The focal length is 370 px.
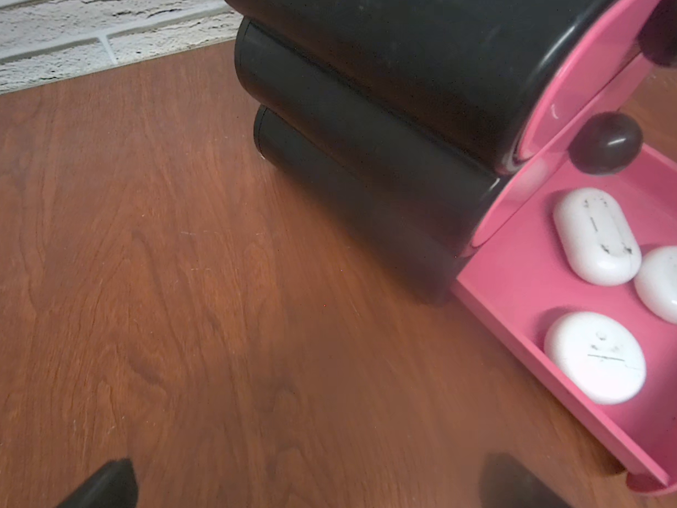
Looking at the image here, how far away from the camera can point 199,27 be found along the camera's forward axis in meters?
0.466

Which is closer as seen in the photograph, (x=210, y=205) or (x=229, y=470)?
(x=229, y=470)

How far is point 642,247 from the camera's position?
0.899 feet

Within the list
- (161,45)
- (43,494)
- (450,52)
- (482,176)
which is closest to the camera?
(450,52)

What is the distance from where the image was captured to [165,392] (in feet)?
0.786

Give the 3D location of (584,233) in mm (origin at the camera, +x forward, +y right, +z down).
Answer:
(254, 159, -12)

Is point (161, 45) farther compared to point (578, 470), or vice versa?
point (161, 45)

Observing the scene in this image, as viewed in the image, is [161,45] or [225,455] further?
[161,45]

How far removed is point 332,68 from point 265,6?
0.146 ft

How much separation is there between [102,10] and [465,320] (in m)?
0.504

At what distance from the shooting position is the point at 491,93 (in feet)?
0.415

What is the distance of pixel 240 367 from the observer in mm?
247

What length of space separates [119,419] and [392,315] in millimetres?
193

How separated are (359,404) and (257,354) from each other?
75mm

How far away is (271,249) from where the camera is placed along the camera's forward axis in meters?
0.293

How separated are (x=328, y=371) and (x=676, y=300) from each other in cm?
21.5

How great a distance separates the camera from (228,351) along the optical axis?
253mm

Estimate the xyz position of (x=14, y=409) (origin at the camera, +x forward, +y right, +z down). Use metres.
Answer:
(0.236, -0.222, 0.099)

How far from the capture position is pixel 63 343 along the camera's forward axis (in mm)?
258

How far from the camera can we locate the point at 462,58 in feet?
0.425

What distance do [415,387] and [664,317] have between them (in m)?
0.158

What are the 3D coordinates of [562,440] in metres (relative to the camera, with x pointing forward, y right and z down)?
(0.225, 0.130, 0.102)

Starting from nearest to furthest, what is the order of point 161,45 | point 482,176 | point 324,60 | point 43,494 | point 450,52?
1. point 450,52
2. point 482,176
3. point 324,60
4. point 43,494
5. point 161,45
